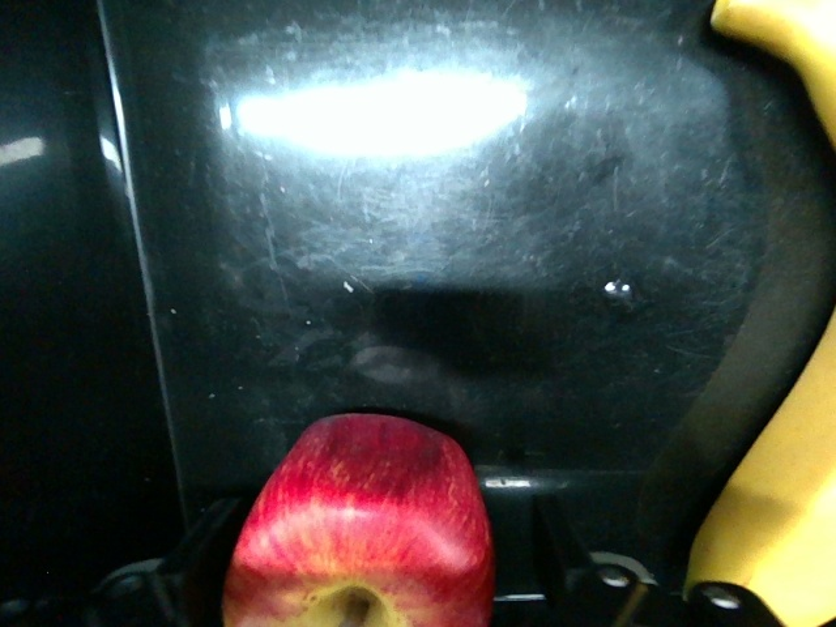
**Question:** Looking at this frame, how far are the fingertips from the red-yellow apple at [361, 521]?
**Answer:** roughly 6.0 cm

